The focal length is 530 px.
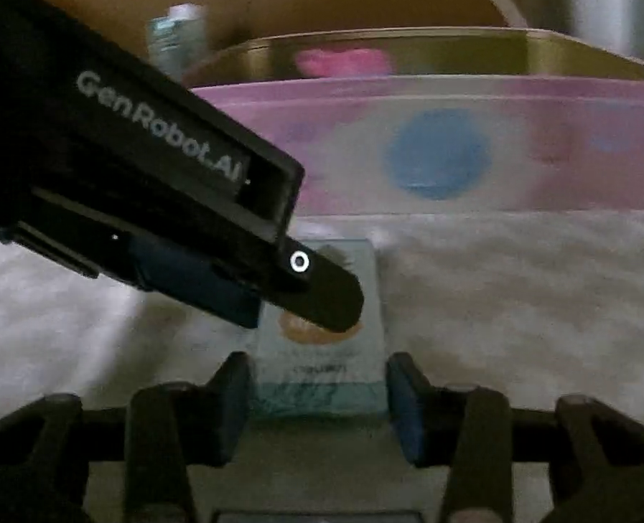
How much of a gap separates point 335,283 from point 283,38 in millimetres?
426

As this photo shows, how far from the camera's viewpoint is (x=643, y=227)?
23.1 centimetres

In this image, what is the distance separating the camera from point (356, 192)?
0.844 ft

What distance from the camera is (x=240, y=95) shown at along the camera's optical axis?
9.41 inches

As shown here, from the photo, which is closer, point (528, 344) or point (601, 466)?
point (601, 466)

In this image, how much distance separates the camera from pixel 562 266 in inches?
8.14

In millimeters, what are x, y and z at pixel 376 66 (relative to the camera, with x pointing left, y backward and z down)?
(-48, -446, -170)

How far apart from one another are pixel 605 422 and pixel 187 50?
53.0 centimetres

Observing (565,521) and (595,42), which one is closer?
(565,521)

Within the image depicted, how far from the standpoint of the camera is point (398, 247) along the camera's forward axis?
0.232m

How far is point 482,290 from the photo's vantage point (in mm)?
197

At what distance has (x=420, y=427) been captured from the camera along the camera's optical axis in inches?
3.70

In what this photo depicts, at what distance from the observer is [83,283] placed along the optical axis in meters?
0.220

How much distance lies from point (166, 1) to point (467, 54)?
336 millimetres

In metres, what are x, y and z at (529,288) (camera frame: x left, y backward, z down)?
(-0.080, -0.195, 0.011)

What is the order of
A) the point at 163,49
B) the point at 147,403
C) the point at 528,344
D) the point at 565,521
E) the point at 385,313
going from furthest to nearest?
the point at 163,49, the point at 385,313, the point at 528,344, the point at 147,403, the point at 565,521

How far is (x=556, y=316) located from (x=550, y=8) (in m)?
0.472

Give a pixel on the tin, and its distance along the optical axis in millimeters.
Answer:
(475, 151), 243 millimeters
